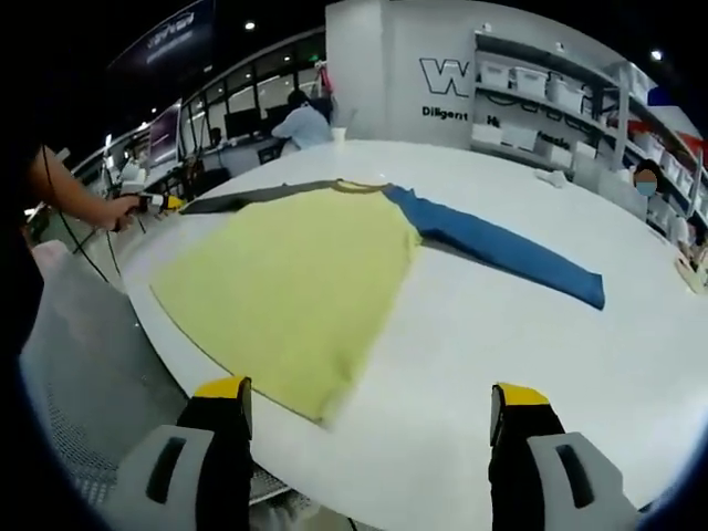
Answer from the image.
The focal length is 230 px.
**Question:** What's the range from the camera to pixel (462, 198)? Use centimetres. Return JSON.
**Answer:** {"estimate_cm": 43.3}

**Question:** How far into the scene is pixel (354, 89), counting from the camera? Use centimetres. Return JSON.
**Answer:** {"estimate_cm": 198.0}

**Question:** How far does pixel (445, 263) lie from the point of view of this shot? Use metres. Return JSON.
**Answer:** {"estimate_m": 0.272}

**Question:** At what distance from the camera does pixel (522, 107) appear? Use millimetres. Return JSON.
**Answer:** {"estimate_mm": 1541}

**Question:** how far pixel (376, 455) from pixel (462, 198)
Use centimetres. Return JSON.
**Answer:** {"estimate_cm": 45.9}

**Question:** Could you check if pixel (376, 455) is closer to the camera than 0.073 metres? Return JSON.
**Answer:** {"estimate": false}

